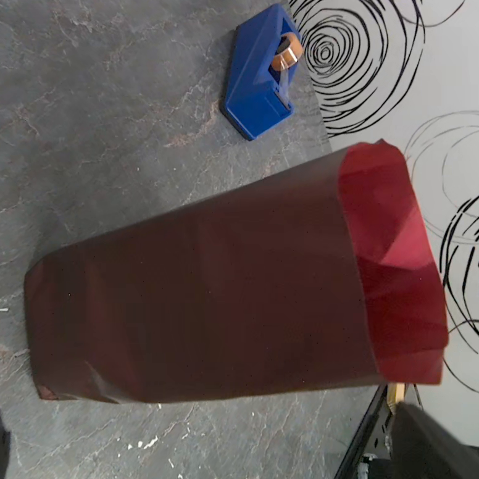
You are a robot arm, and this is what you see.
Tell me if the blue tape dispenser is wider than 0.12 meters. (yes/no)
no

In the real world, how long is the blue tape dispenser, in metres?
0.163 meters

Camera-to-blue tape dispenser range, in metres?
0.468 meters

